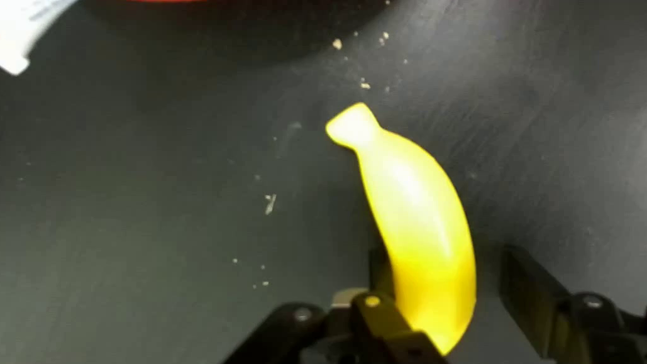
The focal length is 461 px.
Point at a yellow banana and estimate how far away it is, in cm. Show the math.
Pixel: (424, 214)
Edges: (381, 236), (461, 204)
Span in pixels = √((461 − 381)² + (236 − 204)²) = 86 px
Physical span ≈ 2.8 cm
Distance = focal length × physical span ÷ span in pixels = 461 × 2.8 ÷ 86 = 15.0 cm
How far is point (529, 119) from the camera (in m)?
0.158
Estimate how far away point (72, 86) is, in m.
0.175
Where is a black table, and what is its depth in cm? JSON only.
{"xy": [145, 251], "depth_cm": 19.3}
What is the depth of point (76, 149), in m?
0.182
